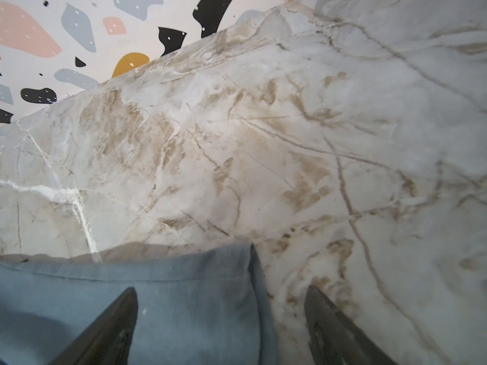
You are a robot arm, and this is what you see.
**does the cloth near x=206, y=283 fall within 40 mm of gripper tips
True or false?**
true

